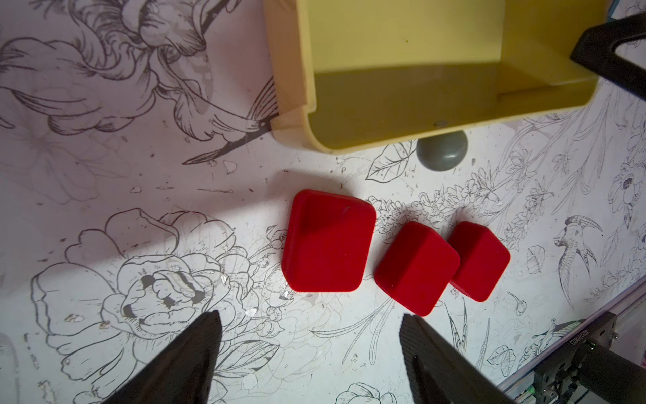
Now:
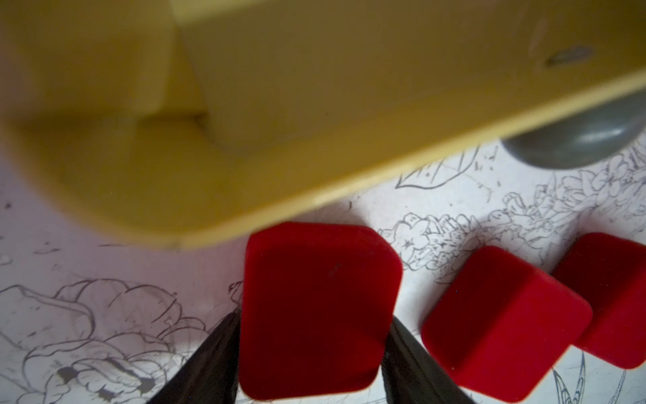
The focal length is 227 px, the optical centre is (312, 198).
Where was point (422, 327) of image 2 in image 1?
[374, 272]
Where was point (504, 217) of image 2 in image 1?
[419, 206]
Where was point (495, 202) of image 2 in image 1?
[415, 196]
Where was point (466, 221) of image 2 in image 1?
[400, 205]
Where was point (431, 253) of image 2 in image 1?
[381, 222]
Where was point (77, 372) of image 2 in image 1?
[154, 280]
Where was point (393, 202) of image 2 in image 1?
[363, 187]
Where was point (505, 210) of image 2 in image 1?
[419, 202]
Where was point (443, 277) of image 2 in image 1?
[388, 239]
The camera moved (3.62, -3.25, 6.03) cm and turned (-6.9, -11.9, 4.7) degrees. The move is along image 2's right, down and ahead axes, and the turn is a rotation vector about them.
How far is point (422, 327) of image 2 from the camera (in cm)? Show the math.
Same point in image 1: (374, 272)
Lens distortion: small, but non-square pixels can throw off triangulation
Depth by eye ≈ 11.3 cm
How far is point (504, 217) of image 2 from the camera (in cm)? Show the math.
Same point in image 1: (419, 206)
Lens distortion: small
Without the rotation = (419, 206) rotated by (6.9, 11.9, -4.7) degrees = (484, 166)
Disparity in y = 166 - 217 = -51 px
Pixels from centre = 166 - 198 = -32 px
Depth = (focal length * move down - pixels from centre * move ahead) / disparity = (227 * (-3.25) - (-32) * 6.03) / (-51) = (-737.75 - (-192.96)) / (-51) = -544.79 / (-51) = 10.7 cm
